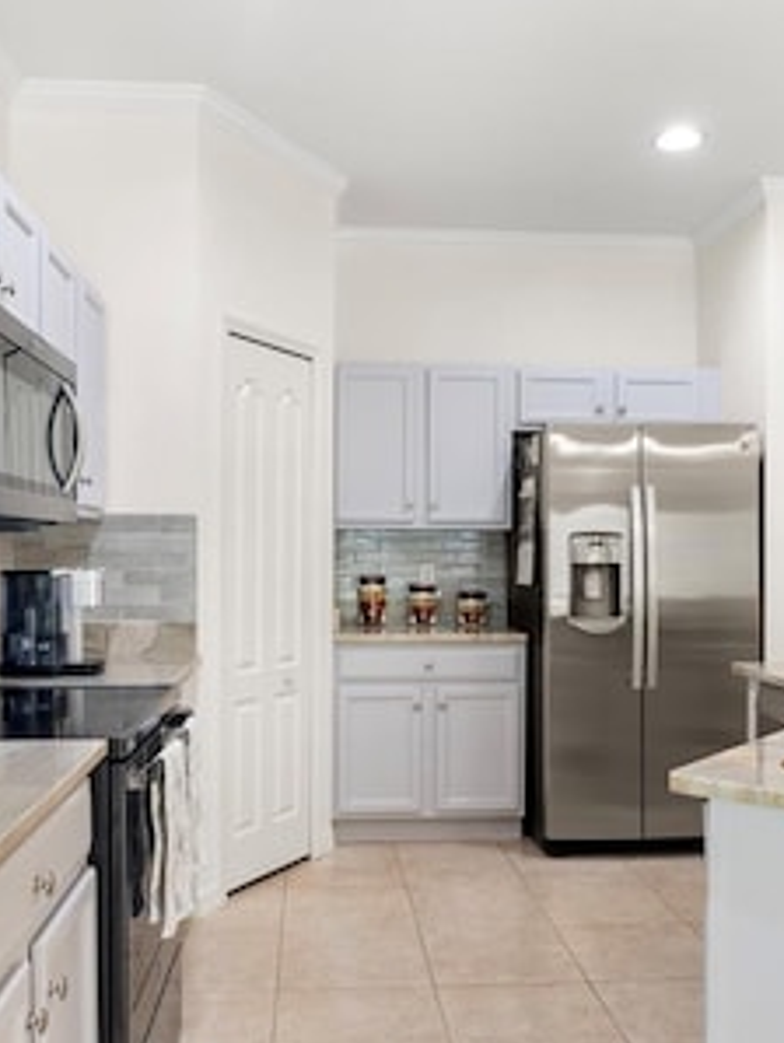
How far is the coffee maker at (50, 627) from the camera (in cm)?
278.9
